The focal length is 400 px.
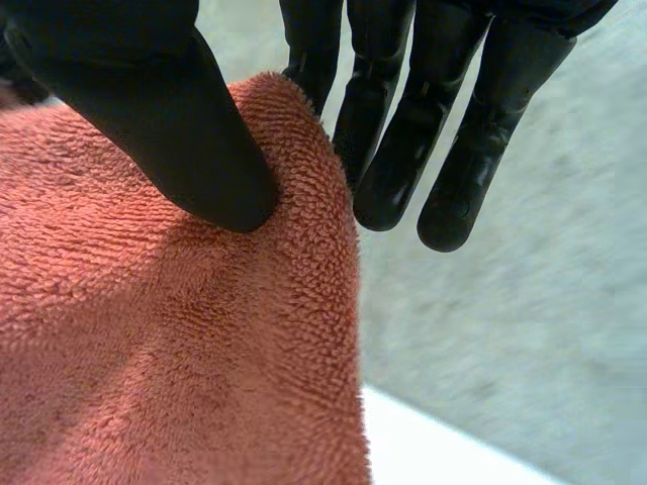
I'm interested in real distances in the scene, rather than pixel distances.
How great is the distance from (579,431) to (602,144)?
1.225ft

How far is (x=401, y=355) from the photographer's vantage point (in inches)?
23.73

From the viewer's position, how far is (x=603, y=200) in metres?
0.51

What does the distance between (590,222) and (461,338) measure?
23.0 cm

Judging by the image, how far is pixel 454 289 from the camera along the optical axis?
0.58 m

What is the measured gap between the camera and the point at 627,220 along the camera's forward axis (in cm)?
49.9

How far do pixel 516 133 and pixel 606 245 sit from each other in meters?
0.19

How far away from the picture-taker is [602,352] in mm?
503

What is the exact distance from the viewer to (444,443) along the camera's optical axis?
516 millimetres

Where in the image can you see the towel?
[173,353]

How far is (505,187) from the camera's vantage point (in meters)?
0.56

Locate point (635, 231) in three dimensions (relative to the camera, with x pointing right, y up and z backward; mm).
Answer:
(397, 9, -496)

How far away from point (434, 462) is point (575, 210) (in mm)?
368

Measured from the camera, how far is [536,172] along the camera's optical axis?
0.54 m

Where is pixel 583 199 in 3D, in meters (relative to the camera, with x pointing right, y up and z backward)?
(0.347, 0.052, -0.519)
